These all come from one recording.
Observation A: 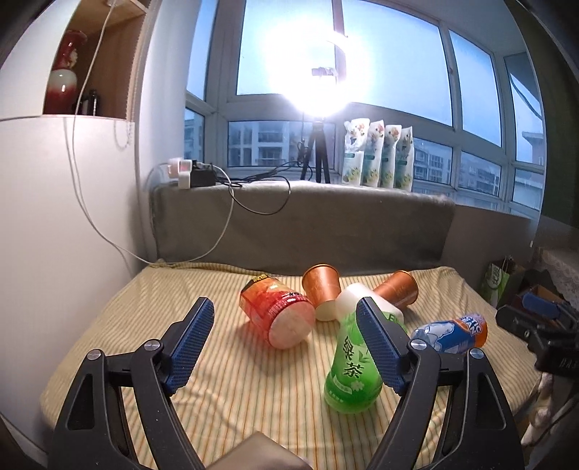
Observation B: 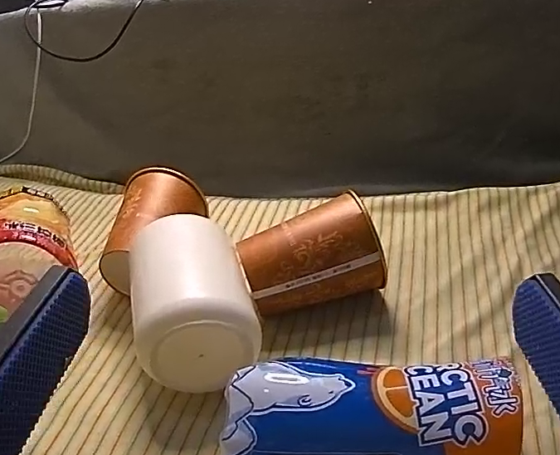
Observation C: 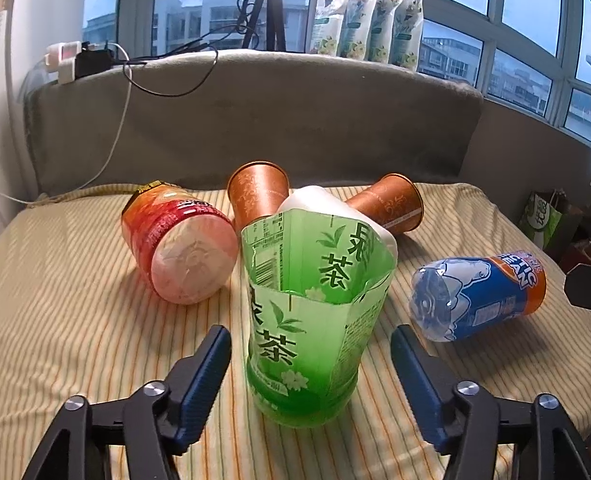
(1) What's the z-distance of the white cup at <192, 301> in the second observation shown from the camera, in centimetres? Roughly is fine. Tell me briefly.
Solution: About 26 centimetres.
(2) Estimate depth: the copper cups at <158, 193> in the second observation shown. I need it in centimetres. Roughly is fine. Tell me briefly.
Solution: About 37 centimetres.
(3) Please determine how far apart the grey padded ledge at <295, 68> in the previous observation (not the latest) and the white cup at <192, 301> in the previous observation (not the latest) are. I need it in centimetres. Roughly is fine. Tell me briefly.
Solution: Estimated: 28 centimetres.
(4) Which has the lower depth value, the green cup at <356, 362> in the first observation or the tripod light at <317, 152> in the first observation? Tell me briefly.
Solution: Should be the green cup.
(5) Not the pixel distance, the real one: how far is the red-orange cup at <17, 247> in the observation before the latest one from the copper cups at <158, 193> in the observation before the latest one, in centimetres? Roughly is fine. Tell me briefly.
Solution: They're about 11 centimetres apart.
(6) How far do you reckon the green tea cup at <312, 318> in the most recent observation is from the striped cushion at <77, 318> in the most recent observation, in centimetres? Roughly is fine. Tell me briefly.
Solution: The distance is about 23 centimetres.
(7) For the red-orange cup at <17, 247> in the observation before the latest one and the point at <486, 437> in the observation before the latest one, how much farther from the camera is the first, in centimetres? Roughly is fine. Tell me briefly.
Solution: by 12 centimetres
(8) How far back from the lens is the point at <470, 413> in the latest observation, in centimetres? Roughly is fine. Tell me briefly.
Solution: 6 centimetres, roughly.
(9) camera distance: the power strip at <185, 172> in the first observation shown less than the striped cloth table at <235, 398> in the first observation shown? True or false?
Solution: false
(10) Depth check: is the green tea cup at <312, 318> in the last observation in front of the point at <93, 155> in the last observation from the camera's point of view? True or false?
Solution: true
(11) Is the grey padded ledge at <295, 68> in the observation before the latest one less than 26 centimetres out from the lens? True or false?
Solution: false
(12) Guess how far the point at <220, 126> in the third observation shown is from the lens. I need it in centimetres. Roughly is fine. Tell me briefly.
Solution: Depth: 41 centimetres.
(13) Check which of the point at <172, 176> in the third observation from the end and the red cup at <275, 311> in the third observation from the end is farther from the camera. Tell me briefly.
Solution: I think the point at <172, 176> in the third observation from the end.
